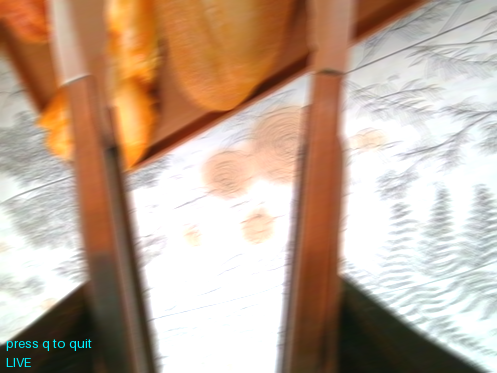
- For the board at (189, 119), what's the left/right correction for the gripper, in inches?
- 0.5 in to the left
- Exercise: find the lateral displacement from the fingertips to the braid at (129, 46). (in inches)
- 1.8 in to the left
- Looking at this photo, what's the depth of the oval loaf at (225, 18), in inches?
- 6.1 in
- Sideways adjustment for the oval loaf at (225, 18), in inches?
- 0.2 in to the right
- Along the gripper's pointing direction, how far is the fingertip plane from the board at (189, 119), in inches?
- 5.5 in
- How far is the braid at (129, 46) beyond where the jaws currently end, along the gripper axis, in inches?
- 5.3 in
